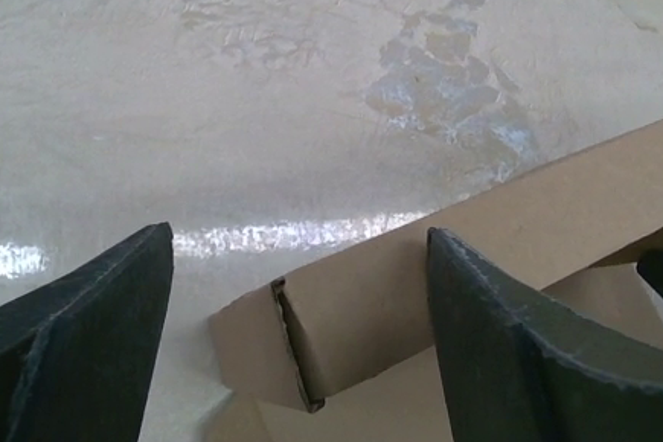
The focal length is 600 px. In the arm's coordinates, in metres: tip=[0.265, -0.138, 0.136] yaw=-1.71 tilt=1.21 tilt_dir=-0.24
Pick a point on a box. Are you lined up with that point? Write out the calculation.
Box: pixel (336, 413)
Spot straight below the gripper: (230, 293)
Error right in the picture ≈ 0.048 m
Error up in the picture ≈ -0.050 m
Picture right, in the arm's axes = (cos(yaw), sin(yaw)) = (cos(-1.71), sin(-1.71)) = (-0.139, -0.990)
Picture up, in the arm's axes = (-sin(yaw), cos(yaw)) = (0.990, -0.139)
Move = error right × picture right + error up × picture up = 0.048 × (-0.139, -0.990) + (-0.050) × (0.990, -0.139) = (-0.056, -0.041) m
New position = tip + move = (0.265, -0.138) + (-0.056, -0.041) = (0.209, -0.179) m
Distance to move = √((-0.056)² + (-0.041)²) = 0.069 m
Lined up (within 0.02 m)? 0.069 ≥ 0.02, so no
